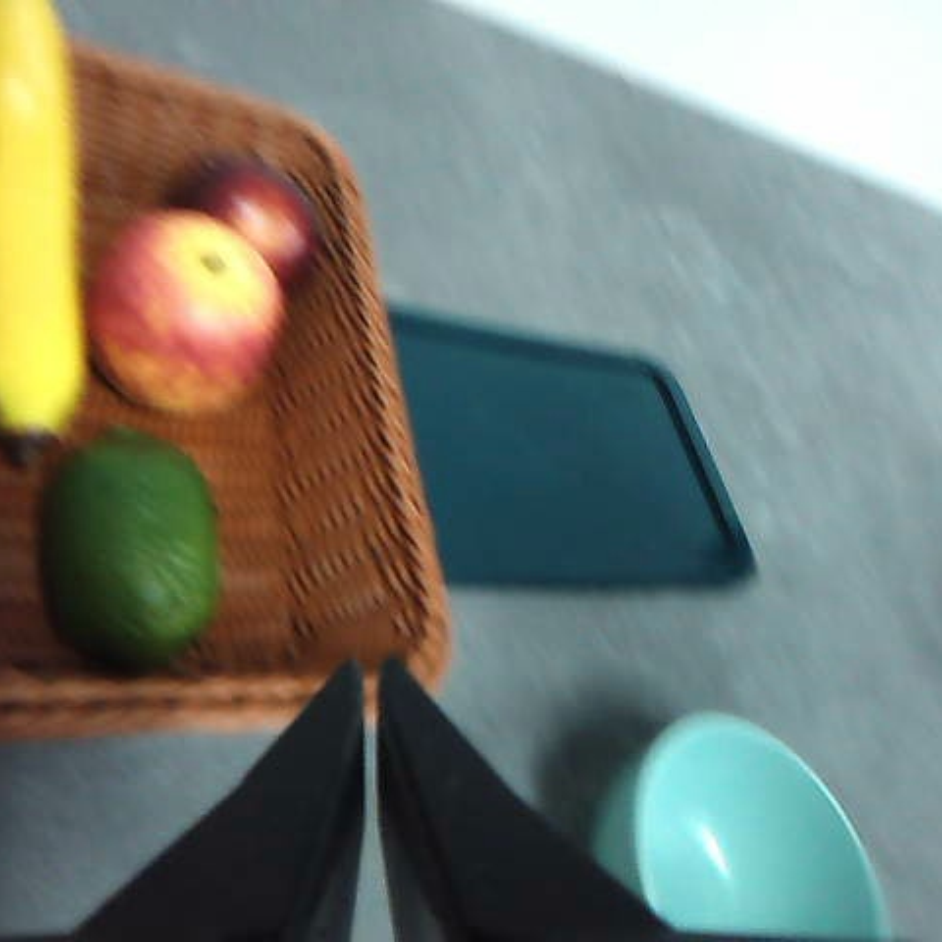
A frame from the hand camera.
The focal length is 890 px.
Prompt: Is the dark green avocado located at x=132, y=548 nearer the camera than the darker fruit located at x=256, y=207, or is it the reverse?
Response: It's the dark green avocado.

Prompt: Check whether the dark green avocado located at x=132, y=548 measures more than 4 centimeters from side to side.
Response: Yes

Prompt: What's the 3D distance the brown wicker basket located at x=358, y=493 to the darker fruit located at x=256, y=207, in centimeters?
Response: About 12.3 centimeters apart.

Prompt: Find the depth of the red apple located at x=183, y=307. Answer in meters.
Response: 0.315 meters, roughly.

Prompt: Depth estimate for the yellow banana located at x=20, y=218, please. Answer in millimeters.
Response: The depth is 321 millimeters.

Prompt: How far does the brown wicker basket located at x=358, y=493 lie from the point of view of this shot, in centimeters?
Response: Around 34.4 centimeters.

